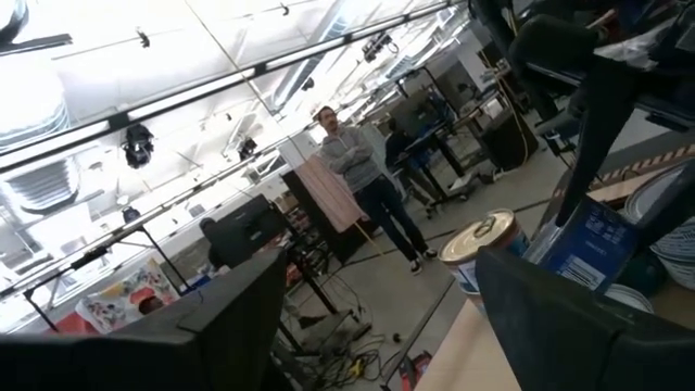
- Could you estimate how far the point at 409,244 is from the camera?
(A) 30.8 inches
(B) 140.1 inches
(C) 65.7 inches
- B
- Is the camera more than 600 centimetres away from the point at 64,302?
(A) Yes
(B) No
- B
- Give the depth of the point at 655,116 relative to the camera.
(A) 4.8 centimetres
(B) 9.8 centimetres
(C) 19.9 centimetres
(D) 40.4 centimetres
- C
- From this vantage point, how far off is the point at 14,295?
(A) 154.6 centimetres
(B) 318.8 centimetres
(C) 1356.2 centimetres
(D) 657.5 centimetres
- B
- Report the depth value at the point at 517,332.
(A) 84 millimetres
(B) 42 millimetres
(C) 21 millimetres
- A
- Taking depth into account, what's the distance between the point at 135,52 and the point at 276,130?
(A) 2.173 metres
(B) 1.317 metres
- A
